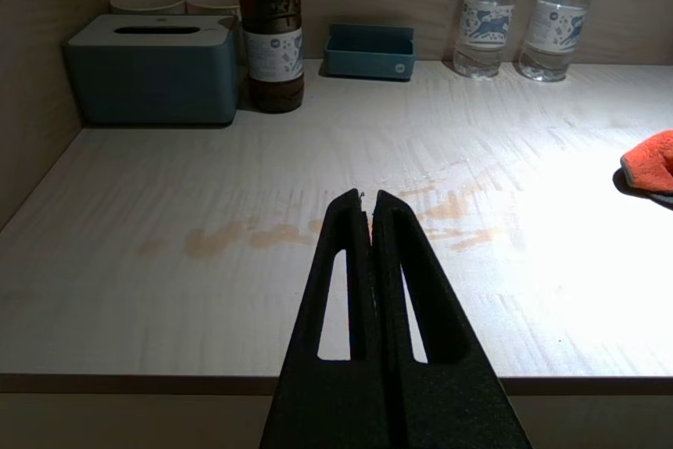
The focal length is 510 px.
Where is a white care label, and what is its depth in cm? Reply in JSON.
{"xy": [273, 48], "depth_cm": 53.0}
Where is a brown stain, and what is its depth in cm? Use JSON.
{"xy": [204, 243], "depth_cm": 40.5}
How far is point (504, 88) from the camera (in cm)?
65.2
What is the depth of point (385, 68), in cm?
64.9
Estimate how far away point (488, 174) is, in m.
0.489
